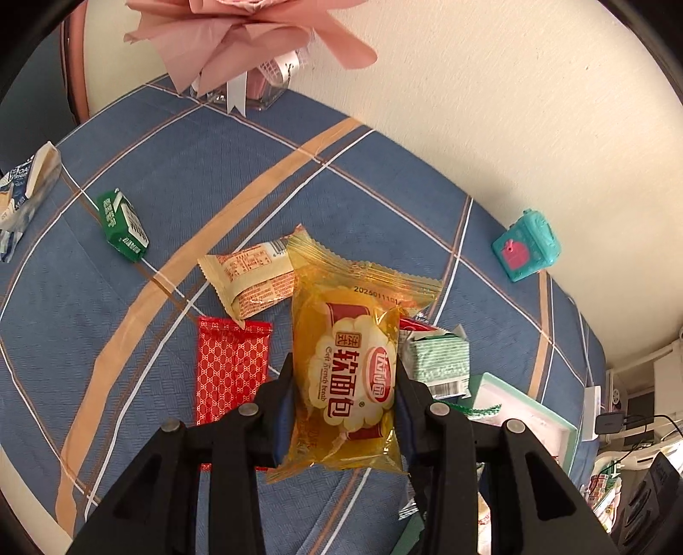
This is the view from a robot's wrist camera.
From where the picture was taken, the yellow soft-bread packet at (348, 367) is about 0.090 meters away.
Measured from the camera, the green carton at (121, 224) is 0.152 meters away.
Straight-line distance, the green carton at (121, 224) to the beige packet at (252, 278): 0.126 meters.
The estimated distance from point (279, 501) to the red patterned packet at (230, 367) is 0.117 meters.
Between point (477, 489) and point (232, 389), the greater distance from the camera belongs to point (232, 389).
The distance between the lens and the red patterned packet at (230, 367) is 0.180 meters.
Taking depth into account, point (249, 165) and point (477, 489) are 0.322 meters apart.
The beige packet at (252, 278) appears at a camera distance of 0.178 meters.
